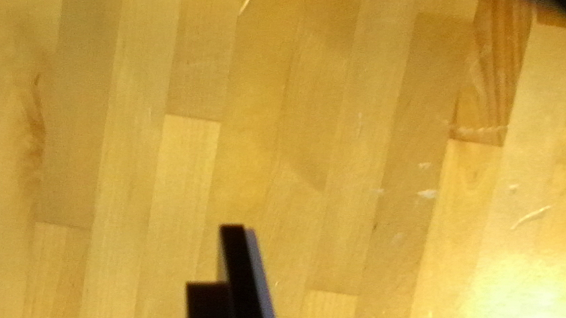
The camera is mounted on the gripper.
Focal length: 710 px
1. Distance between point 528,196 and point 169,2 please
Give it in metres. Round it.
0.21 metres
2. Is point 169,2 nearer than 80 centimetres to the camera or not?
yes
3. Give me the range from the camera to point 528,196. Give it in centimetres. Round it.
38 centimetres
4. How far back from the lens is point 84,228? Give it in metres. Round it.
0.35 metres
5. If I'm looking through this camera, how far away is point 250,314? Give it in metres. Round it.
0.11 metres
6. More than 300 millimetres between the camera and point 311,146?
yes
